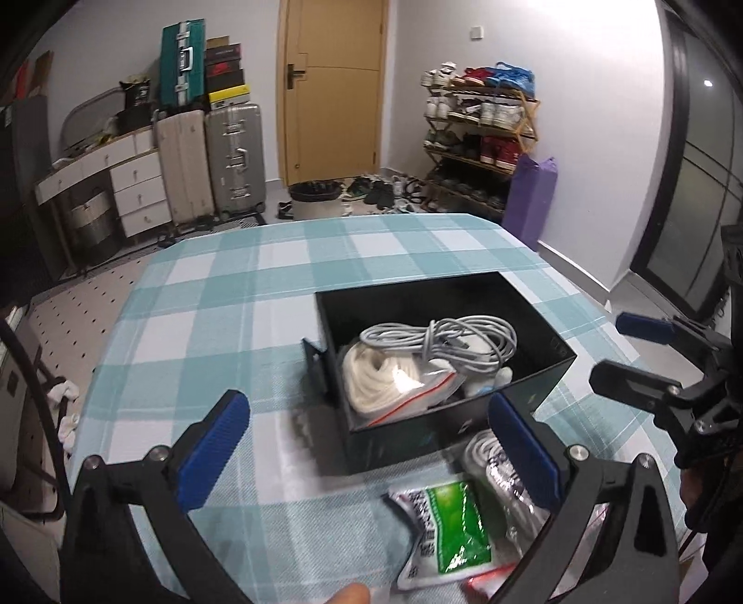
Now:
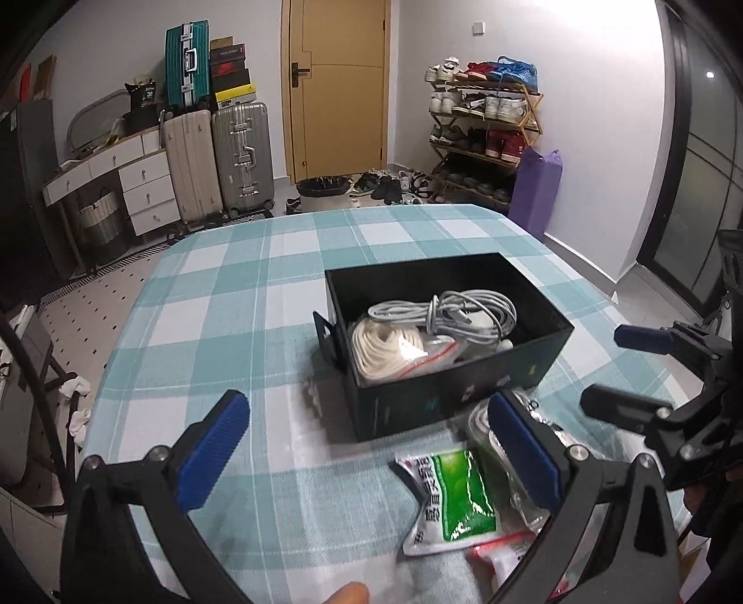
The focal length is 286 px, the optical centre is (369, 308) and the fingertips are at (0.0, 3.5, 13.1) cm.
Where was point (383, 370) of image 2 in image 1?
[377, 402]
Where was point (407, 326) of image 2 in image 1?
[403, 353]
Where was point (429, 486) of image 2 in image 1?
[424, 522]
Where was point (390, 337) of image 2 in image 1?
[384, 366]
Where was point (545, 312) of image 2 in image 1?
[545, 337]
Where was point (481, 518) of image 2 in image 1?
[477, 550]
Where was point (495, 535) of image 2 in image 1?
[490, 566]
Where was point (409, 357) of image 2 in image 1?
[405, 388]
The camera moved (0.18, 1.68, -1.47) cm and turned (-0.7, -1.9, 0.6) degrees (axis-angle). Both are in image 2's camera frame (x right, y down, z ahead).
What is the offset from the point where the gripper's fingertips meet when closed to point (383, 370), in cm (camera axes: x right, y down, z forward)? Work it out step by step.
Same point in image 1: (377, 402)
Lens distortion: too large to triangulate
Estimated depth ≈ 19.9 cm
Right of the camera = (x - centre x) * depth / focal length = (383 - 369) * 19.9 / 286 = 1.0 cm
Down from the camera = (y - centre y) * depth / focal length = (370 - 308) * 19.9 / 286 = 4.3 cm
From the fingertips = (right, down, depth) - fingertips = (1.0, 4.3, 19.9) - (0.0, 3.5, 13.1) = (1.0, 0.8, 6.8) cm
If I closed now, would that point be between the fingertips? no
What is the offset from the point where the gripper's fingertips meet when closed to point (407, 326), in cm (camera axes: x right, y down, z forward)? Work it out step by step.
Same point in image 1: (403, 353)
Lens distortion: small
Corrected for the turn = (403, 353) rotated by (0.7, 1.9, -0.6) degrees = (413, 349)
Shift in y = 349 - 326 = 23 px
Pixels from centre = 349 - 308 = 41 px
Depth = (focal length * move down - pixels from centre * move ahead) / shift = (286 * 1.68 - 41 * (-1.47)) / 23 = (480.48 - (-60.27)) / 23 = 540.75 / 23 = 23.5 cm
Right of the camera = (x - centre x) * depth / focal length = (407 - 369) * 23.5 / 286 = 3.1 cm
Down from the camera = (y - centre y) * depth / focal length = (326 - 308) * 23.5 / 286 = 1.5 cm
From the fingertips = (right, down, depth) - fingertips = (3.1, 1.5, 23.5) - (0.0, 3.5, 13.1) = (3.1, -2.0, 10.4) cm
If I closed now, would that point be between the fingertips? no
